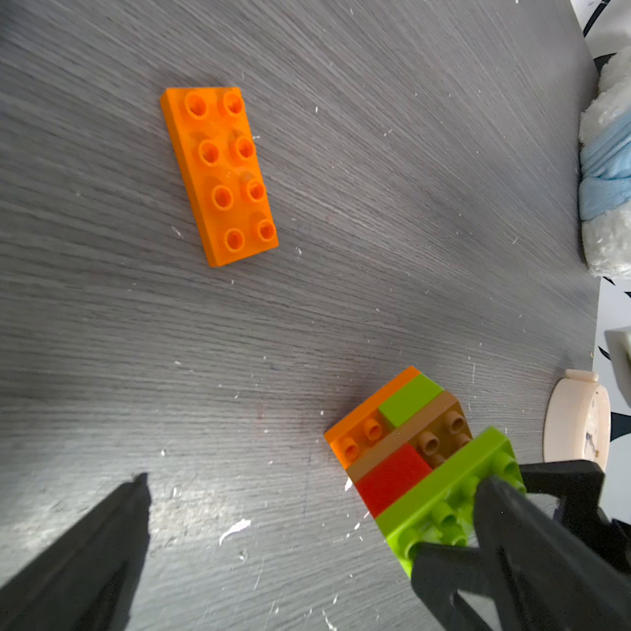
[request] how much do we translate the arm in the plane normal to the approach direction to target the lime green square brick at pixel (429, 516)
Tell me briefly.
[reply] 4.8 cm right and 4.3 cm down, then it's aligned.
[request] If I wanted my jaws lined up with the orange oblong brick at pixel (204, 112), how far would I slide sideways? Tell me briefly.
[reply] From here, 3.8 cm left.
[request] From the tips of the fingers, how far forward along the approach axis is the orange oblong brick at pixel (204, 112)? Tell me briefly.
[reply] About 8.7 cm, forward only.
[request] Along the gripper's forward direction, how far do the fingertips have left to the lime green square brick at pixel (429, 516)? Tell me briefly.
[reply] 2.6 cm along the approach axis.
[request] Along the tool's up/down axis, how far is the orange oblong brick at pixel (204, 112) from the gripper's pointing line? Tell me briefly.
[reply] Jog 8.8 cm up.
